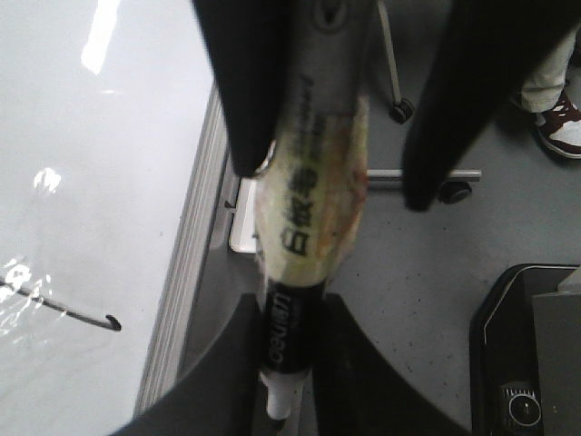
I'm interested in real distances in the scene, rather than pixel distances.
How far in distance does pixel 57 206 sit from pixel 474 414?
0.895 metres

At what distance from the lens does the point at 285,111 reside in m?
0.081

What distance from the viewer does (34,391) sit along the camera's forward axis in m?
0.201

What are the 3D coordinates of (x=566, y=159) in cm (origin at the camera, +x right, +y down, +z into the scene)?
(63.0, -9.2, 103.3)

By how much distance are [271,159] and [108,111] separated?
190 mm

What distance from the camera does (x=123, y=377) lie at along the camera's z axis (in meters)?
0.223

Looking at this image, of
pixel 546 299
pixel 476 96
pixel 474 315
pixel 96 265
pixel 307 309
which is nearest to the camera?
pixel 476 96

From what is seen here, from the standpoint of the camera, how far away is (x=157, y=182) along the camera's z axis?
0.254 meters

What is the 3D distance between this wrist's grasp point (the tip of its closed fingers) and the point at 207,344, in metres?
0.267

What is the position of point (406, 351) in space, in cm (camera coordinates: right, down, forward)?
(24.5, 32.2, 95.9)

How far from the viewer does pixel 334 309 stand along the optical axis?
0.102 meters

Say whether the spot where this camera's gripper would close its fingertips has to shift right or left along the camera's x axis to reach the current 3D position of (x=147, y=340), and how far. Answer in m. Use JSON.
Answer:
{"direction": "left", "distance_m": 0.074}

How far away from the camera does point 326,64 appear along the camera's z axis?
0.076m

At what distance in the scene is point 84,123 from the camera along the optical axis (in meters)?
0.237

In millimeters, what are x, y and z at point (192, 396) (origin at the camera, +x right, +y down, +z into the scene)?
(-15, 30, 70)

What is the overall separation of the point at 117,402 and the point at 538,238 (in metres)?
0.983

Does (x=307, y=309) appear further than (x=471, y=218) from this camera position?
No

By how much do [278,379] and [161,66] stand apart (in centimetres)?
21.5

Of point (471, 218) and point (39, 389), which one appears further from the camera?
point (471, 218)

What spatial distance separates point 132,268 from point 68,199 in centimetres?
4.7

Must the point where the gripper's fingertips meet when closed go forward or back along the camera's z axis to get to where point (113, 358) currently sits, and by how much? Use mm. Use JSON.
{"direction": "forward", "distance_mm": 106}

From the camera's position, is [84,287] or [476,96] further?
[84,287]

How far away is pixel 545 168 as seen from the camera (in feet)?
3.400

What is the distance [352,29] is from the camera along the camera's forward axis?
0.243 feet

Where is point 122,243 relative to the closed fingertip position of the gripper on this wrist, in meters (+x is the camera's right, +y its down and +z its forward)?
(-0.088, -0.010, 0.120)

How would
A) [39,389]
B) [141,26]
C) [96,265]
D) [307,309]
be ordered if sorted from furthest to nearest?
[141,26] > [96,265] > [39,389] > [307,309]

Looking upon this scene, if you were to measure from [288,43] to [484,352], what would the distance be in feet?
2.933
